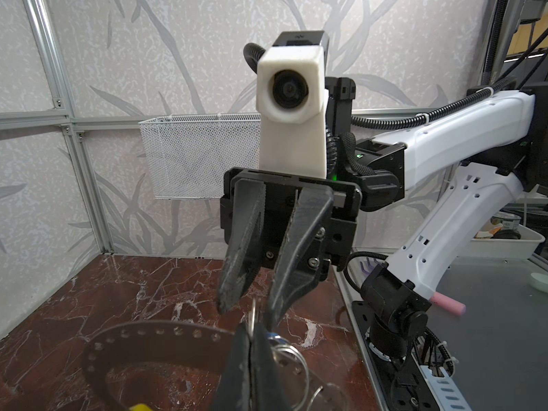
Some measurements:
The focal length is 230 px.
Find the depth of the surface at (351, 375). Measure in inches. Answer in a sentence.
From the viewpoint of this photo, the surface at (351, 375) is 15.8 inches away.

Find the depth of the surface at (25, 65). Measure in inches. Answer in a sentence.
From the viewpoint of this photo, the surface at (25, 65) is 18.9 inches away.

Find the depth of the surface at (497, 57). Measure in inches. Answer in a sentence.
From the viewpoint of this photo, the surface at (497, 57) is 20.7 inches away.

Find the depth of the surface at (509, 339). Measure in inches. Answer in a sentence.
From the viewpoint of this photo, the surface at (509, 339) is 18.9 inches away.

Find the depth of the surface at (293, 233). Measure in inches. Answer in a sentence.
From the viewpoint of this photo, the surface at (293, 233) is 5.0 inches away.

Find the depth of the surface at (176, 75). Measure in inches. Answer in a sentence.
From the viewpoint of this photo, the surface at (176, 75) is 22.2 inches away.

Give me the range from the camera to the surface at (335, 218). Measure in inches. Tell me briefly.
The camera depth at the surface at (335, 218) is 6.7 inches.

